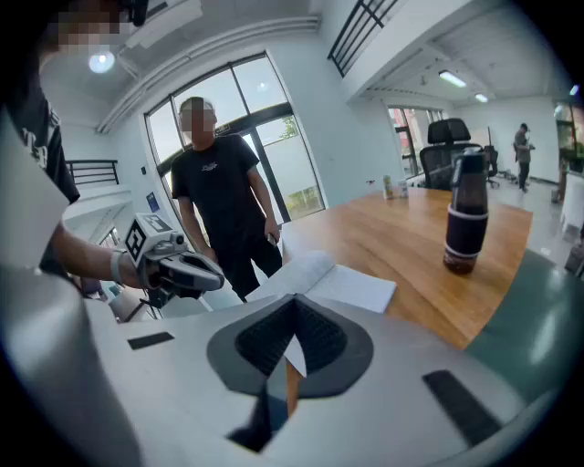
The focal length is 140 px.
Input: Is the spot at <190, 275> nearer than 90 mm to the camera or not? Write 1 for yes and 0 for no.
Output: 0
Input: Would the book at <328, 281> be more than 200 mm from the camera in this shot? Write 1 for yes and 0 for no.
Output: 1
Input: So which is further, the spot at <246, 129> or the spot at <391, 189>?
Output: Of the spot at <246, 129> and the spot at <391, 189>, the more distant from the viewpoint is the spot at <246, 129>.
